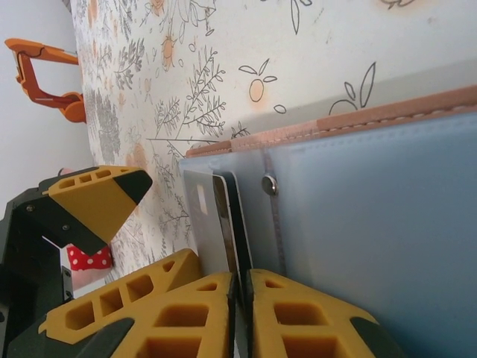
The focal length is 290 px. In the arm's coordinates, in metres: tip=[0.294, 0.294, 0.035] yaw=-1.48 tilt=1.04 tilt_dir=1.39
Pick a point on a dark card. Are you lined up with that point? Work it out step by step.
Dark card: at (240, 216)
Spot straight below the gripper: (272, 274)
Error right in the image ≈ -0.010 m
Error up in the image ≈ 0.019 m
Image right, in the arm's axes = (cos(yaw), sin(yaw)) = (cos(-1.48), sin(-1.48)) = (0.091, -0.996)
Image up, in the arm's axes = (-sin(yaw), cos(yaw)) = (0.996, 0.091)
Move = error right × image right + error up × image up = -0.010 × (0.091, -0.996) + 0.019 × (0.996, 0.091) = (0.018, 0.012) m
Goal = tip + move = (0.294, 0.294) + (0.018, 0.012) = (0.312, 0.306) m
Length of the move = √(0.018² + 0.012²) = 0.022 m
Lined up (within 0.02 m)? 0.022 ≥ 0.02, so no
